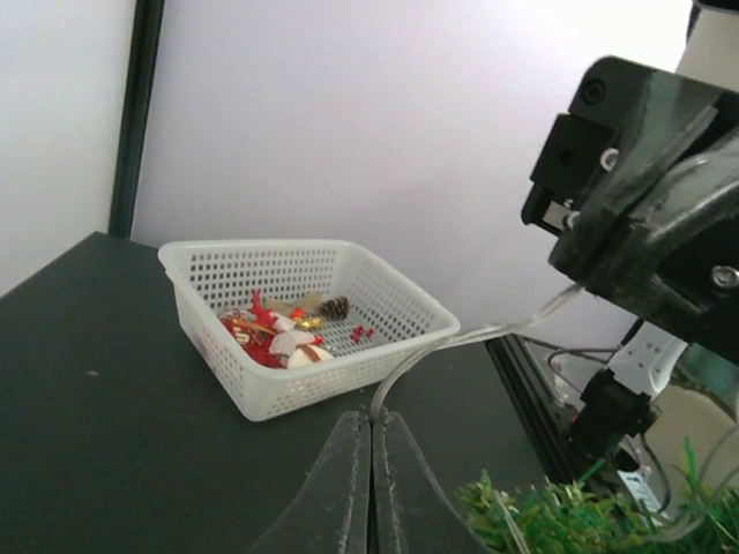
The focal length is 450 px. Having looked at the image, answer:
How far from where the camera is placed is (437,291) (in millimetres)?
889

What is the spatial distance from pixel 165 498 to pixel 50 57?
18.81 inches

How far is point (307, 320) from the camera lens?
68.6 centimetres

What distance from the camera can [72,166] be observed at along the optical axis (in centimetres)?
60.0

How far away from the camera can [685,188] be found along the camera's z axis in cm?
8.6

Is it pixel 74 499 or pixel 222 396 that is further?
pixel 222 396

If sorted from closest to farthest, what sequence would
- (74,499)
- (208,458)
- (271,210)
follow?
(74,499)
(208,458)
(271,210)

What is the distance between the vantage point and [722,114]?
0.386ft

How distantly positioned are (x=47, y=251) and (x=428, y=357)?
56.9cm

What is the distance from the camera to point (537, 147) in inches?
30.67

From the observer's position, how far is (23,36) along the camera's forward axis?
442mm

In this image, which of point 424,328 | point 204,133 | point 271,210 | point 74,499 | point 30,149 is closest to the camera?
point 74,499

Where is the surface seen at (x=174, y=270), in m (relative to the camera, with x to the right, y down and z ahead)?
(-0.221, -0.011, 0.508)

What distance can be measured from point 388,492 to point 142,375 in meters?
0.507

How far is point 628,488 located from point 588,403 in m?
0.129

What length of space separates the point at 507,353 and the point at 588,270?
79.8 centimetres

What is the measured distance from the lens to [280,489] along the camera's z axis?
1.417 ft

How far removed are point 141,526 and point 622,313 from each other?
0.931 metres

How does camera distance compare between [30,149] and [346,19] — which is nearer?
[30,149]

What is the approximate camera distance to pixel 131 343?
1.747ft

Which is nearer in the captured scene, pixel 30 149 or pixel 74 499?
pixel 74 499

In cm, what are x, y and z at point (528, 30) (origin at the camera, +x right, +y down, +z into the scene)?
(24.4, -38.9, 69.9)

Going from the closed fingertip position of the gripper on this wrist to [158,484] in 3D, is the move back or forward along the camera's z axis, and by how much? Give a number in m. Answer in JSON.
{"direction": "forward", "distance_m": 0.299}

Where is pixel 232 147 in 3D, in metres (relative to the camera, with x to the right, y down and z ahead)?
(-0.231, -0.221, 0.750)

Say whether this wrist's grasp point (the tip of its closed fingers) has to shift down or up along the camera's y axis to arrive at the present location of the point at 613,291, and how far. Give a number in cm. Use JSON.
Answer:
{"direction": "up", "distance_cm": 3.1}

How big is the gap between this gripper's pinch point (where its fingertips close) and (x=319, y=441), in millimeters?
436

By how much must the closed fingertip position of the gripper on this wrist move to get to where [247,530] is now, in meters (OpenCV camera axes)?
(-0.107, 0.182, 0.291)
